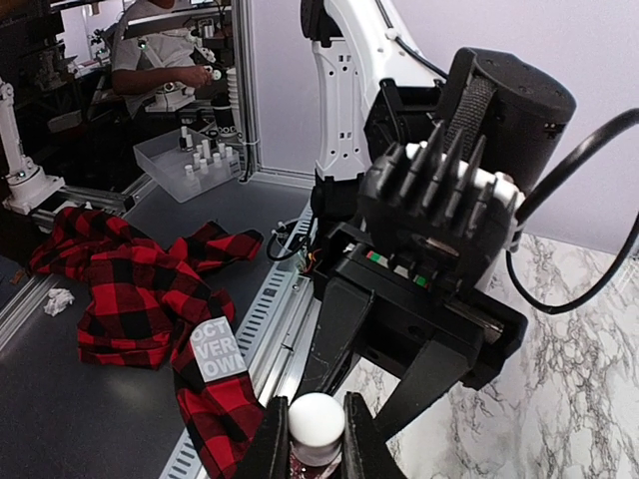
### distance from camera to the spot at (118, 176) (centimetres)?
The camera is 233.5cm from the spot at (118, 176).

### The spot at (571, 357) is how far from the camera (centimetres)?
Looks like 39.9cm.

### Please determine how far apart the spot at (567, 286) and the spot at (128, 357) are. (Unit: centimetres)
It's about 72.8cm.

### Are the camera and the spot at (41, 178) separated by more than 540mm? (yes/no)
yes

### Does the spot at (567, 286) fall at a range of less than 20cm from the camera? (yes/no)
no

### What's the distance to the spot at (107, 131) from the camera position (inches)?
101.6in.

